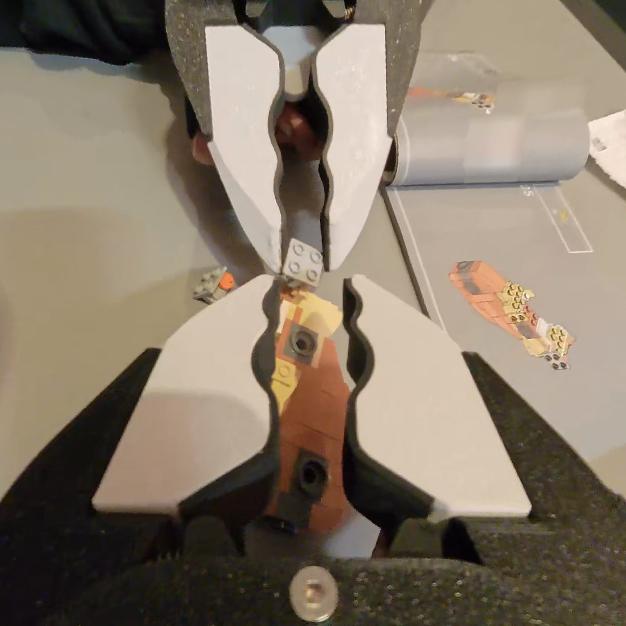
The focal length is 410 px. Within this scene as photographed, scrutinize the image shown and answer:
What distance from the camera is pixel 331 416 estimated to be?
159 millimetres

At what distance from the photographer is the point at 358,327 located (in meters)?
0.101

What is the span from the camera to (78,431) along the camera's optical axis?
7.4 cm

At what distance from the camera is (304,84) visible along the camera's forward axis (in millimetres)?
177

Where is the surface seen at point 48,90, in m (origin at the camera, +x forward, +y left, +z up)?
(0.242, 0.156, 0.131)

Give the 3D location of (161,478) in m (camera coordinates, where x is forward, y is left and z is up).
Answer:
(0.067, 0.025, -0.027)

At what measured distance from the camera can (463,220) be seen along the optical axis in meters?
0.245

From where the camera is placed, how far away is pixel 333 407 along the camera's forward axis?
162 millimetres

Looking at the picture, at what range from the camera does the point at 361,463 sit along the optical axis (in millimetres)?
71

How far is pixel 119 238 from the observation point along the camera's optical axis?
0.666 feet

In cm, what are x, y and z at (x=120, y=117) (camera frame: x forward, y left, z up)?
(24.2, 11.4, 11.6)

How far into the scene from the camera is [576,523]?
0.062 meters
